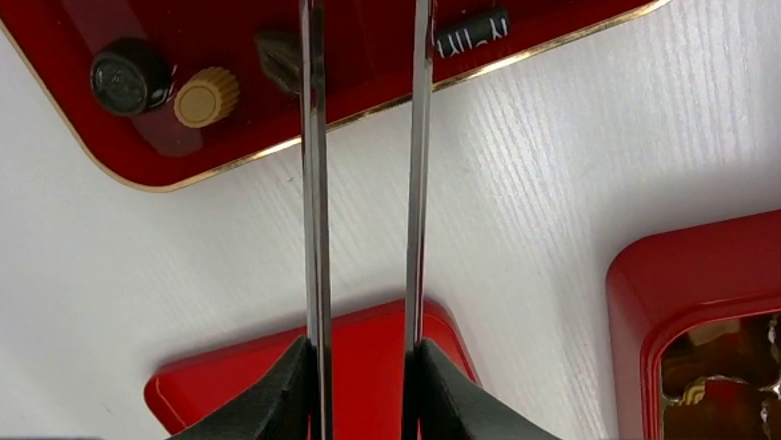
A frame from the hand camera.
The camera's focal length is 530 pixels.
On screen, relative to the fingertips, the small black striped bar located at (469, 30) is higher.
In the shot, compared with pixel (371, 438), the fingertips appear higher.
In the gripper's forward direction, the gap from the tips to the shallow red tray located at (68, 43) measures 0.122 m.
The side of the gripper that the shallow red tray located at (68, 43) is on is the left.
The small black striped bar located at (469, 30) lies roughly 0.115 m from the fingertips.
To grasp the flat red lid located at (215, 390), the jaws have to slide left.
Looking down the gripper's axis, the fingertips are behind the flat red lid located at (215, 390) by 0.067 m.
